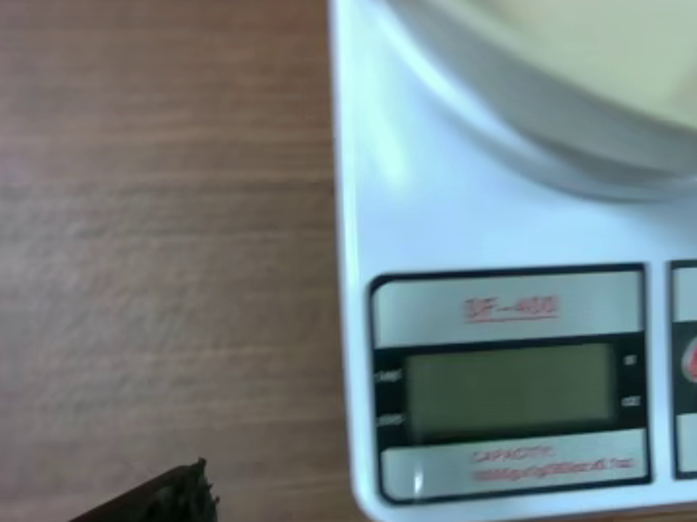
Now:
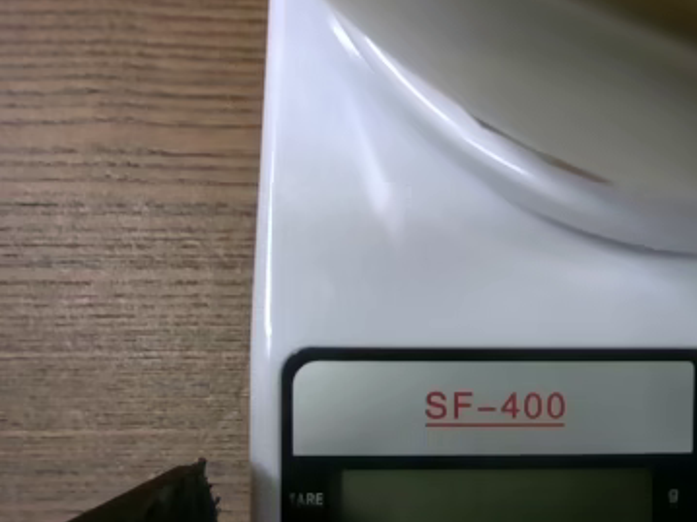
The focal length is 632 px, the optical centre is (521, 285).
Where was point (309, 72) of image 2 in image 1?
[368, 85]
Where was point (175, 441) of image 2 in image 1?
[272, 355]
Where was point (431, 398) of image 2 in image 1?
[468, 304]
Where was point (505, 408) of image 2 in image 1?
[517, 308]
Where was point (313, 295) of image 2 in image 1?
[384, 238]
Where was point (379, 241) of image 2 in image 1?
[426, 200]
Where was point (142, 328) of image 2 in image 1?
[240, 275]
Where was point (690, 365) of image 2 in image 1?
[636, 273]
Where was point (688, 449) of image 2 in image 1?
[638, 329]
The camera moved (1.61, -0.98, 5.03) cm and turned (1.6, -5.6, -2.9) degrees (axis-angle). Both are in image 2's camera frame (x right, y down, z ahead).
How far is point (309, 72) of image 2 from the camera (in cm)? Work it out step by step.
In image 1: (368, 85)
Lens distortion: small
Without the rotation = (368, 85) rotated by (-1.6, 5.6, 2.9) degrees = (443, 102)
Shift in x = 443 − 309 = 134 px
Pixels from centre = 443 − 521 = -78 px
Depth = (focal length × move right − pixels from centre × move ahead) / shift = (632 × 1.61 − (-78) × 5.03) / 134 = (1017.52 − (-392.34)) / 134 = 1409.86 / 134 = 10.5 cm
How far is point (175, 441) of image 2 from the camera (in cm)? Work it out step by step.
In image 1: (272, 355)
Lens distortion: small
Without the rotation = (272, 355) rotated by (-1.6, 5.6, 2.9) degrees = (337, 360)
Shift in x = 337 − 175 = 162 px
Pixels from centre = 337 − 521 = -184 px
Depth = (focal length × move right − pixels from centre × move ahead) / shift = (632 × 1.61 − (-184) × 5.03) / 162 = (1017.52 − (-925.52)) / 162 = 1943.04 / 162 = 12.0 cm
